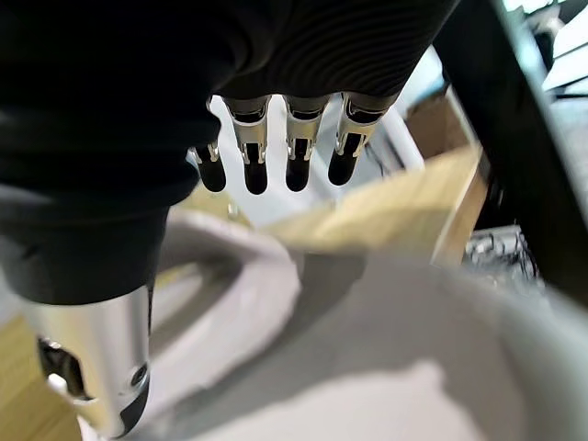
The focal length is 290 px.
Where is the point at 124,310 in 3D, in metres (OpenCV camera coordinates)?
(-0.034, 0.016, 0.063)

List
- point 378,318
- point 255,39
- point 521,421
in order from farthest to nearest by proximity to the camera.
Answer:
point 378,318 → point 521,421 → point 255,39

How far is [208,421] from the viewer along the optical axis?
0.12m

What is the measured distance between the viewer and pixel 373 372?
0.11 m

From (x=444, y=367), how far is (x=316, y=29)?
0.11 m

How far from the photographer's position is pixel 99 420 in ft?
0.25

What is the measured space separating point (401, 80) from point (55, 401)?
8.12 inches

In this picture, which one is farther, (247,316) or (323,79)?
(247,316)

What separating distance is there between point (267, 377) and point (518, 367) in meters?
0.09

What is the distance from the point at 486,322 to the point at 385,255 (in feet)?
0.16

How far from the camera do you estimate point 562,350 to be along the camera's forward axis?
0.289 feet

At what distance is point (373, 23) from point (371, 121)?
55 mm

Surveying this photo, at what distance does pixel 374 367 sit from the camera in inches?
4.48

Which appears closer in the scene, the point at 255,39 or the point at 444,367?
the point at 255,39

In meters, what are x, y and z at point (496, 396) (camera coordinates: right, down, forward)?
(0.069, 0.051, 0.092)

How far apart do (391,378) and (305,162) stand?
0.10 metres

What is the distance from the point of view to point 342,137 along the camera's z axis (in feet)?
0.45

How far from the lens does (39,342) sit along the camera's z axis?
0.07m

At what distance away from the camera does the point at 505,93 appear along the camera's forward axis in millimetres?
176

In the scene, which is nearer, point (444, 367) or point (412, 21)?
point (412, 21)

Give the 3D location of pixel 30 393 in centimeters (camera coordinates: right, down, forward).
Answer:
(-12.1, 7.7, 13.9)

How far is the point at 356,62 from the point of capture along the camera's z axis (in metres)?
0.07

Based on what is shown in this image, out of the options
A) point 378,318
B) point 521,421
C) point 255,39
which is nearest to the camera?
point 255,39
